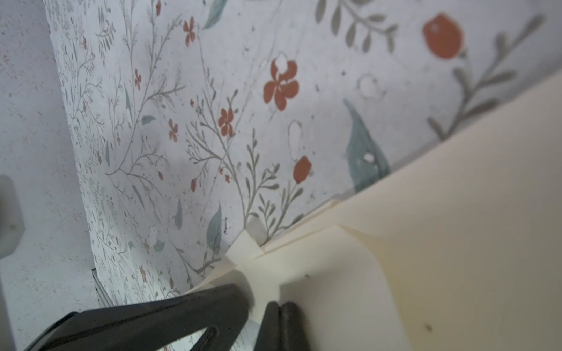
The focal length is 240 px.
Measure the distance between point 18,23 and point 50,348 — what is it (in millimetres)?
645

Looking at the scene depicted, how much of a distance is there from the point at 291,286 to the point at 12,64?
0.679 meters

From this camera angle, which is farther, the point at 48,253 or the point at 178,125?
the point at 48,253

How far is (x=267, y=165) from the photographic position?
9.4 centimetres

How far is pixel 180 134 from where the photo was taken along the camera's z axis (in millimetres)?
142

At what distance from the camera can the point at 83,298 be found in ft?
1.829

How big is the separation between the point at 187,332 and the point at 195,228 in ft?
0.194

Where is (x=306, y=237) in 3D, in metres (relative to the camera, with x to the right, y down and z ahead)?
(0.009, 0.020, 0.079)

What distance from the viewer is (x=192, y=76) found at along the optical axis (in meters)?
0.124

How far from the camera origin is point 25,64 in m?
0.471

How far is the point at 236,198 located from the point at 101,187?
1.045ft

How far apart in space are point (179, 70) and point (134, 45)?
0.070 meters

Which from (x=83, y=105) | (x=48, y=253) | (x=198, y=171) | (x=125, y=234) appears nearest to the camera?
(x=198, y=171)

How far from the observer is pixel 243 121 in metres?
0.101

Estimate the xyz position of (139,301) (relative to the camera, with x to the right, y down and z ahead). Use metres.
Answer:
(-0.170, 0.142, 0.279)

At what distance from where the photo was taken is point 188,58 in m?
0.123

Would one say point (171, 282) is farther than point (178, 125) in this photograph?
Yes

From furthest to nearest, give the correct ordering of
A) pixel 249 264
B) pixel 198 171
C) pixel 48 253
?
pixel 48 253 > pixel 198 171 > pixel 249 264

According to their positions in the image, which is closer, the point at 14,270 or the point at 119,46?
the point at 119,46

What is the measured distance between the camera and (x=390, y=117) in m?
0.060

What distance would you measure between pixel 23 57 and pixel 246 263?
2.142 feet

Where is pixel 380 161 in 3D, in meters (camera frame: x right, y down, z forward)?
(0.027, -0.004, 0.064)

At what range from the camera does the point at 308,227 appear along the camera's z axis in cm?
7.9
